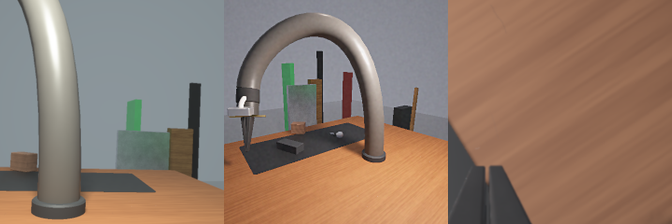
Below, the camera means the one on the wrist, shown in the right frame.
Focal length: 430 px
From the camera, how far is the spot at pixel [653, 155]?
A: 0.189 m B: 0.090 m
A
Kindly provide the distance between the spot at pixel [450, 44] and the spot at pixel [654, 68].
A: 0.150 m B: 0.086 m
B
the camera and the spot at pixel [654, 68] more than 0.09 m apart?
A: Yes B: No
A
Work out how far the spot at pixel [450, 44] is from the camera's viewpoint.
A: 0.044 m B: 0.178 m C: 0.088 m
B
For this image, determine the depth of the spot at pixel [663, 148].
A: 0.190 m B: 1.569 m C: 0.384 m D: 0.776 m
A
